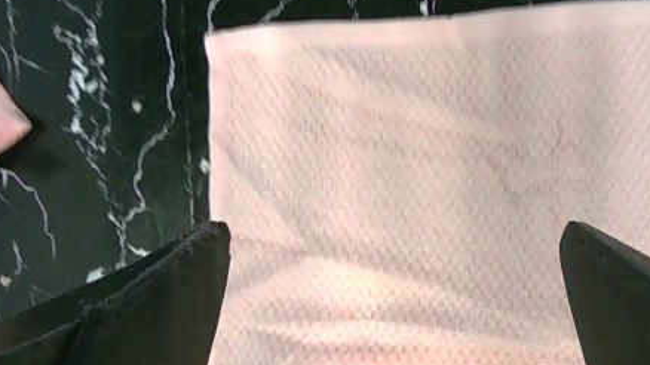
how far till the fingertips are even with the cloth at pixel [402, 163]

0.102 metres

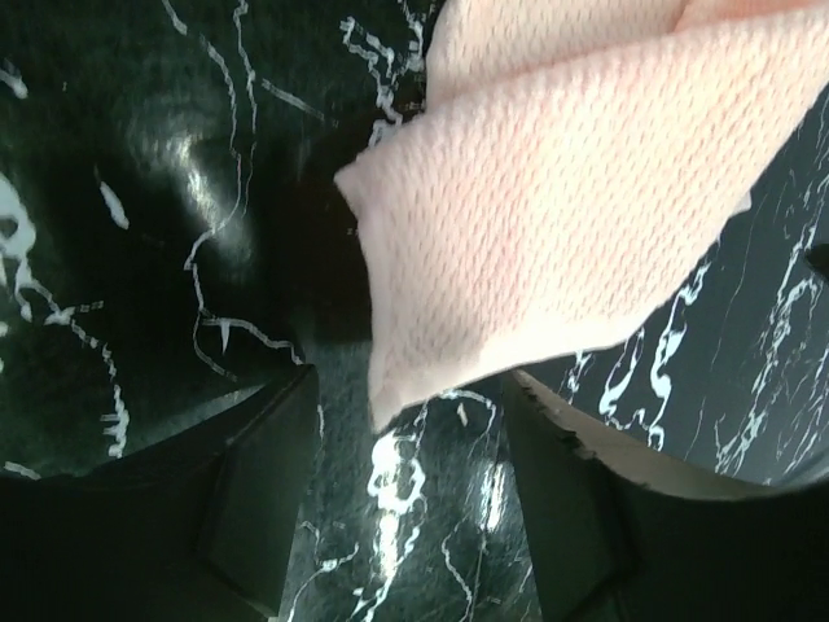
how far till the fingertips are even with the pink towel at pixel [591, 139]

0.051 metres

